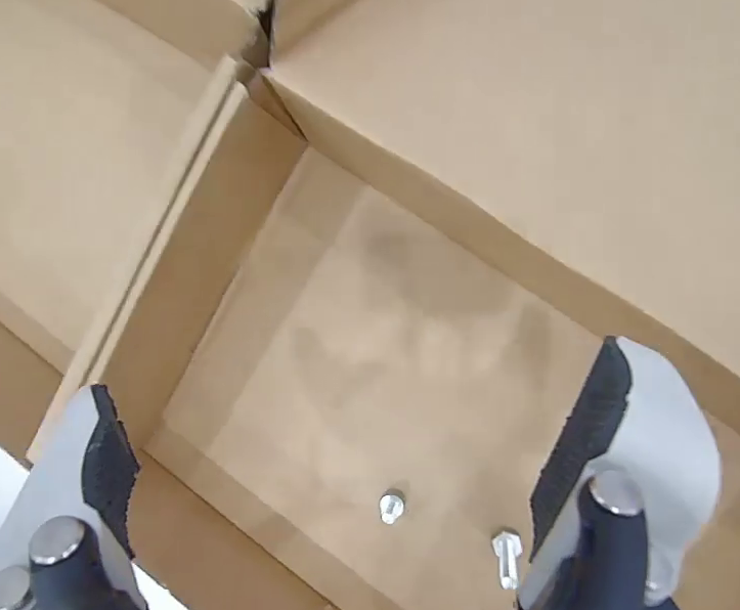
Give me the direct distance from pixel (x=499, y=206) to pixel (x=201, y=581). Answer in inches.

8.5 inches

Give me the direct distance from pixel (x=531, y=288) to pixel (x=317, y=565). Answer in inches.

7.3 inches

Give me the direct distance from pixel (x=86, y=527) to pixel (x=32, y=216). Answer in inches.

10.9 inches

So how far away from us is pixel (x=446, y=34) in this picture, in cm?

18.7 centimeters

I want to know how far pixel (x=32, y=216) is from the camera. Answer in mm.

289 millimeters

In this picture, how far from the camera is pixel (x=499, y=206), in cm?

16.6 centimeters

